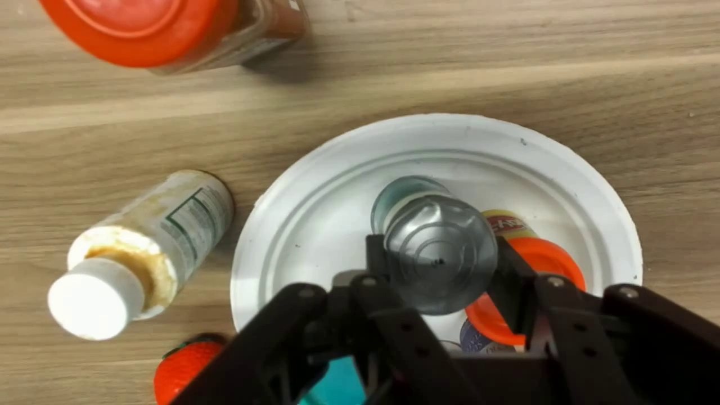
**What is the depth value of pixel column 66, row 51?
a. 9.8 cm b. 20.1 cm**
b

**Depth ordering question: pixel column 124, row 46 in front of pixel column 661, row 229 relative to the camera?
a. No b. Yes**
b

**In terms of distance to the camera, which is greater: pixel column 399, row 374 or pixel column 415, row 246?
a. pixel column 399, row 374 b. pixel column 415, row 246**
b

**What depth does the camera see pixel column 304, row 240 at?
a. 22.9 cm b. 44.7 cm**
a

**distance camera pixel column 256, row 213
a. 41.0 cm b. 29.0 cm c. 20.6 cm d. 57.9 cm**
c

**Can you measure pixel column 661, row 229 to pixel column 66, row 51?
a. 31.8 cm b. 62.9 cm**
a

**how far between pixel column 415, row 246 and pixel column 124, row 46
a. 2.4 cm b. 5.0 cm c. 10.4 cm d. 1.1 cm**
c

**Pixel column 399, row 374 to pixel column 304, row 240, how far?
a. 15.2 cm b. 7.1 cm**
a

